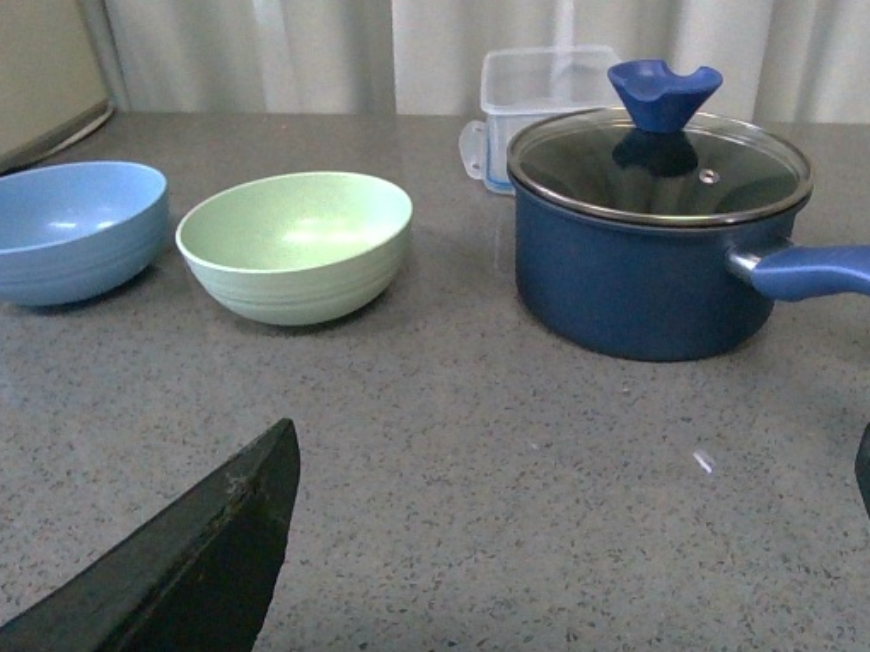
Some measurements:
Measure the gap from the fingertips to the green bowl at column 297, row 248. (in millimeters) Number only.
387
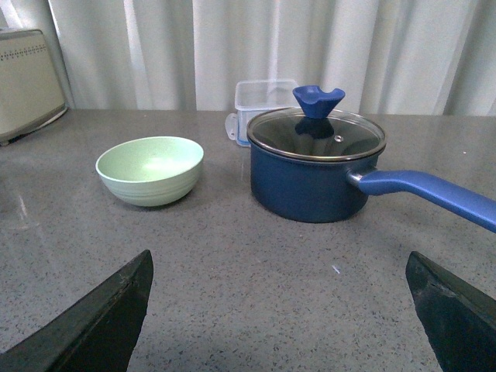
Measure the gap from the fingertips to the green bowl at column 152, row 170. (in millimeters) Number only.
388
